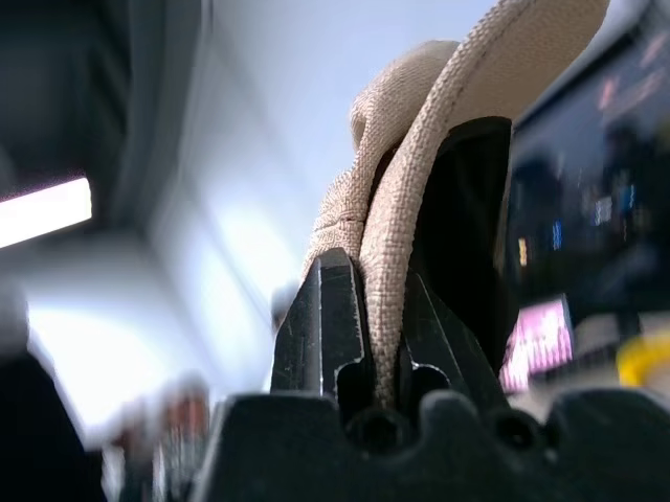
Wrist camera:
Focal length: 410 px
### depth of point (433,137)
The depth is 78 millimeters.

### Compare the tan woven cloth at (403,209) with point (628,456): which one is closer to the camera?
Point (628,456), by the look of it.

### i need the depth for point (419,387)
Maybe 68 millimeters.

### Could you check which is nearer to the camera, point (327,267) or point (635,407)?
Going with point (635,407).

